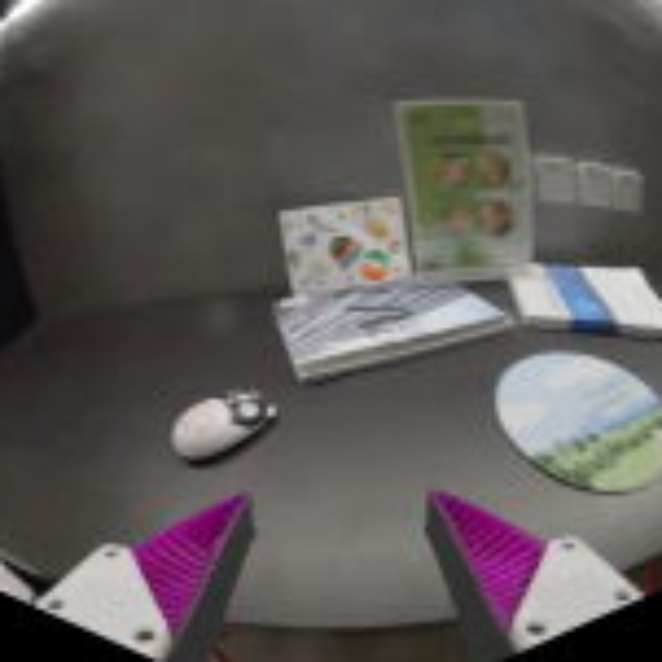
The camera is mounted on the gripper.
(1) How much distance separates the camera from the mouse at (225, 423)? Answer in a sentence.
Solution: The image puts the mouse at (225, 423) at a depth of 0.342 m.
(2) How much distance separates the camera from the pale grey wall at (278, 81)? Answer in a sentence.
Solution: The image puts the pale grey wall at (278, 81) at a depth of 0.560 m.
(3) How much distance separates the camera from the upright leaflet at (466, 186)? Answer in a sentence.
Solution: The image puts the upright leaflet at (466, 186) at a depth of 0.562 m.
(4) How much distance separates the camera from the dark grey tabletop at (103, 379)? Answer in a sentence.
Solution: The image puts the dark grey tabletop at (103, 379) at a depth of 0.499 m.
